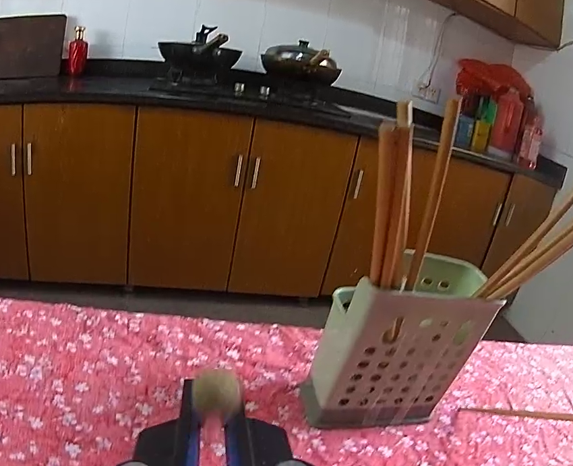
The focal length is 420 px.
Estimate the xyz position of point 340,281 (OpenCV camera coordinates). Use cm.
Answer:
(22.6, 19.6, 170.2)

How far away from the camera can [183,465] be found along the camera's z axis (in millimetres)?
73

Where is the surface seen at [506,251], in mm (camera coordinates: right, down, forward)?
(1096, 52, 1847)

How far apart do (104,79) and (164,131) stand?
47.0 cm

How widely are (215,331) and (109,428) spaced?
16.4cm

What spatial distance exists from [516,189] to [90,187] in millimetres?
1777

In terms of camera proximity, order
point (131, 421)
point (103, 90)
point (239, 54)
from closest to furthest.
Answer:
point (131, 421), point (103, 90), point (239, 54)

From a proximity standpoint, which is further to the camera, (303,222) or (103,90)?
(303,222)

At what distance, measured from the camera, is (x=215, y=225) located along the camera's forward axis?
4.775 feet

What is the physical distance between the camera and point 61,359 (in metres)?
0.32

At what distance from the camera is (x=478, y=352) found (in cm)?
50.0

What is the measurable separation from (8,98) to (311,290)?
53.19 inches

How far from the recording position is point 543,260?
0.28 m

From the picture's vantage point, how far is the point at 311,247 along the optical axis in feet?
5.23

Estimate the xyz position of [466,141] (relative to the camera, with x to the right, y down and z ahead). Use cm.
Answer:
(94.0, -48.6, 197.3)

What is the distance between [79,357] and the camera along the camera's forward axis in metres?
0.33

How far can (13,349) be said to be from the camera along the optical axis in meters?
0.31

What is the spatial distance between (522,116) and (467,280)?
6.196ft

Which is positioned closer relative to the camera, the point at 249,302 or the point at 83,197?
the point at 83,197

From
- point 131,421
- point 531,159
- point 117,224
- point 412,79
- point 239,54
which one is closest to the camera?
point 131,421

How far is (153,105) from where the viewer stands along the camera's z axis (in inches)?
48.36

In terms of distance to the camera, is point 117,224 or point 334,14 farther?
point 334,14

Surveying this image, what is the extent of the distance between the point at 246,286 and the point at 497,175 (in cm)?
120.2
